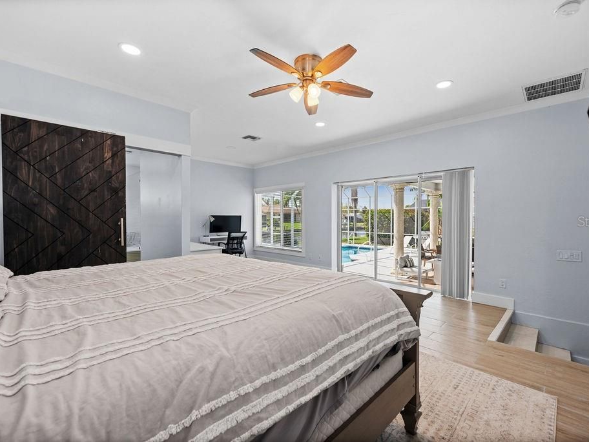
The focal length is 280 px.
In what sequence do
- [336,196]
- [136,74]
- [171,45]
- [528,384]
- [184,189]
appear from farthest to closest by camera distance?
1. [336,196]
2. [184,189]
3. [136,74]
4. [171,45]
5. [528,384]

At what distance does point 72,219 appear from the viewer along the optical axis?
3026 millimetres

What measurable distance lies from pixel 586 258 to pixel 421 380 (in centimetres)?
264

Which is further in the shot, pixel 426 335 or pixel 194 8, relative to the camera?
pixel 426 335

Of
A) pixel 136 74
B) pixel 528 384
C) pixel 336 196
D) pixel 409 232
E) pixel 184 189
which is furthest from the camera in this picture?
pixel 336 196

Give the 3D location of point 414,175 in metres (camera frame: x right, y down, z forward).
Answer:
(2.04, -0.77, 4.59)

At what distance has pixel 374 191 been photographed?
17.4ft

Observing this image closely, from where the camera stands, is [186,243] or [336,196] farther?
[336,196]

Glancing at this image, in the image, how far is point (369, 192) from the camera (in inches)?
214

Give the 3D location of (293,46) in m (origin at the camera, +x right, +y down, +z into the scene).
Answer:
(0.00, -1.54, 2.44)

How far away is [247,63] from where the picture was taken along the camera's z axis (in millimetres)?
2718

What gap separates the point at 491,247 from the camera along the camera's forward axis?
3724 millimetres

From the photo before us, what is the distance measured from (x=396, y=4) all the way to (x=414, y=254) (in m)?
3.92

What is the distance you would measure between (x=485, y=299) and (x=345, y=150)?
3.55 metres

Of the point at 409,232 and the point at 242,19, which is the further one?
the point at 409,232

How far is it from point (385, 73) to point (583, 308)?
3453mm

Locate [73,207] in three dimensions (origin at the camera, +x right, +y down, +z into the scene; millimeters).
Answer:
(-2309, -145, 3032)

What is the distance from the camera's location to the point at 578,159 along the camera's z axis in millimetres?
3044

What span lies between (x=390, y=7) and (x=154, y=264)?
2.63m

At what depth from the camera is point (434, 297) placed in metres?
4.28

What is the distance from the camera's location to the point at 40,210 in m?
2.85

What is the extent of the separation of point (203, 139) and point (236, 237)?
230 cm

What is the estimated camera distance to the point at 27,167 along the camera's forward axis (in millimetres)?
2790
